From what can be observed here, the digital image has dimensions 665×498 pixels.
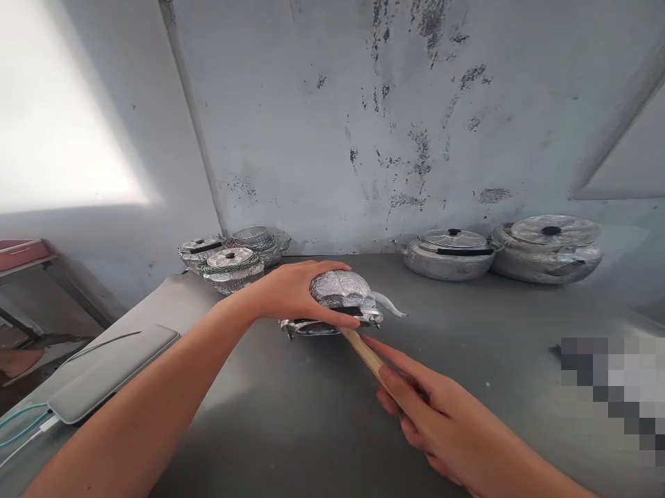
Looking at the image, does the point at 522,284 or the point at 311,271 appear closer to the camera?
the point at 311,271

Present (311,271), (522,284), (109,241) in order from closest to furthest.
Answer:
1. (311,271)
2. (522,284)
3. (109,241)

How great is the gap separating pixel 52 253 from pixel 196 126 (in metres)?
1.039

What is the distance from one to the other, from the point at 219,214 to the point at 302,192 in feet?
0.889

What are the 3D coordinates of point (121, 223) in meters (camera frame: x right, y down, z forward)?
(-0.746, -0.123, 0.607)

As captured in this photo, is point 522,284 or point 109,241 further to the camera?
point 109,241

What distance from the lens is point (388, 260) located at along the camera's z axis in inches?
29.02

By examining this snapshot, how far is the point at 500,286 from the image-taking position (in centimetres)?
50.9

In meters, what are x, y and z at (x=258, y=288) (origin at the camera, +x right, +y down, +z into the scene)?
(-0.083, 0.061, 0.235)

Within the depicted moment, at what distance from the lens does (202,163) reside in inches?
19.02

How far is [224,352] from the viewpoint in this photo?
0.656ft

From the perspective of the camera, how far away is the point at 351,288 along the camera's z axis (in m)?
0.302

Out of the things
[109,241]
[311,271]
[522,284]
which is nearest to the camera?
[311,271]

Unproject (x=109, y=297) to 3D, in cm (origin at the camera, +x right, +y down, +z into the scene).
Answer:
(-122.1, 36.1, 91.6)

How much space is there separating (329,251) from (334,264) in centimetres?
38.8

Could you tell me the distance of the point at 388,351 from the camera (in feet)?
0.870

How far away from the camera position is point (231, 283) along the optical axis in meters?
0.401

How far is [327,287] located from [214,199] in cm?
51.0

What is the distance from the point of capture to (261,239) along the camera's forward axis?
538mm

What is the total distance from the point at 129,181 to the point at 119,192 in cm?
7.7

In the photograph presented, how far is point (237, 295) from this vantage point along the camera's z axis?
0.220 m

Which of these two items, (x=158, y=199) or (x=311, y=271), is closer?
(x=311, y=271)

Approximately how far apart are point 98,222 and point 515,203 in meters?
1.258
